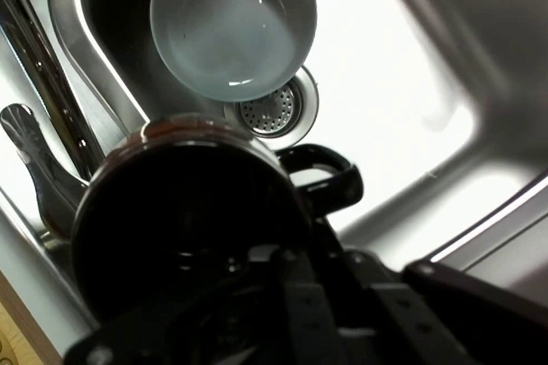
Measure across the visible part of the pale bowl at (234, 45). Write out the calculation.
Physical span ≈ 16.7 cm
Opposite edges: (157, 51), (309, 51)
Span in pixels = 309 - 157 = 152 px
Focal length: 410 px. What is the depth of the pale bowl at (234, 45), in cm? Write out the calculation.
Depth = focal length × physical span / span in pixels = 410 × 16.7 / 152 = 45.0 cm
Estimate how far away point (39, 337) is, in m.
0.405
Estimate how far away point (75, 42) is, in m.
0.363
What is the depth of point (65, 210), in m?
0.293
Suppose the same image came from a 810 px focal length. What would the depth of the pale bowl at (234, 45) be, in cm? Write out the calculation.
Depth = focal length × physical span / span in pixels = 810 × 16.7 / 152 = 89.0 cm
